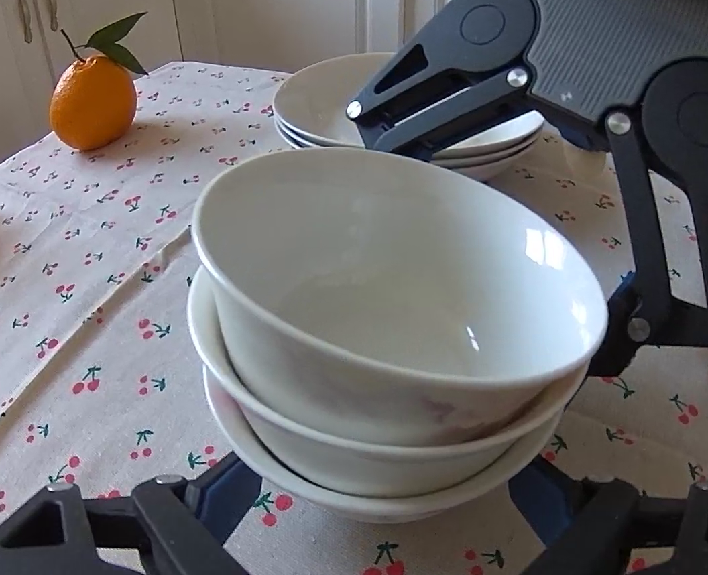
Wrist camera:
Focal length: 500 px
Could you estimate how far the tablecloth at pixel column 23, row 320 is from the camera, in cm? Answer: The depth is 24.1 centimeters.
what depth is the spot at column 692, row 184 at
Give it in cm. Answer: That's 11.8 centimeters.
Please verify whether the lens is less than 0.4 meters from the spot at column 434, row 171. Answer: Yes.
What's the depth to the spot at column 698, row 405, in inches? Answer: 7.2 inches, roughly.
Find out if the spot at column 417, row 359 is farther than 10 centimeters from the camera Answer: Yes.
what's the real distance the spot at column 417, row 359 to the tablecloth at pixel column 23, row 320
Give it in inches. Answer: The distance is about 8.9 inches.
